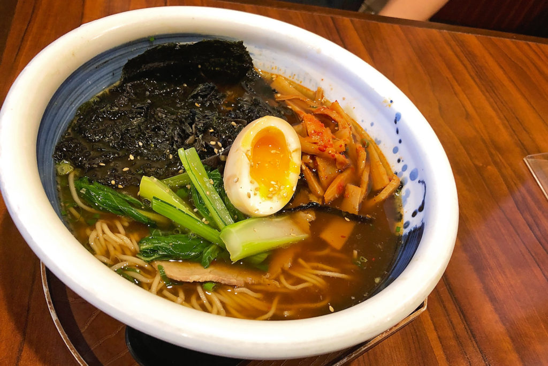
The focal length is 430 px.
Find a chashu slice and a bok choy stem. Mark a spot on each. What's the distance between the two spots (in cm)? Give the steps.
Chashu slice: pixel (212, 274), depth: about 21.7 cm
Bok choy stem: pixel (260, 236), depth: about 22.4 cm
Difference in the image plane: about 3.0 cm
Depth difference = 22.4 - 21.7 = 0.7 cm
Straight-line distance = sqrt(difference in the image plane^2 + depth difference^2) = sqrt(3.0^2 + 0.7^2) = 3.1 cm
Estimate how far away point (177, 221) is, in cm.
22.4
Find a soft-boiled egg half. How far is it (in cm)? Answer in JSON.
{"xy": [263, 166], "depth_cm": 23.9}
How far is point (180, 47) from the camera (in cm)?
26.8
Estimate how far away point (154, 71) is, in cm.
27.2
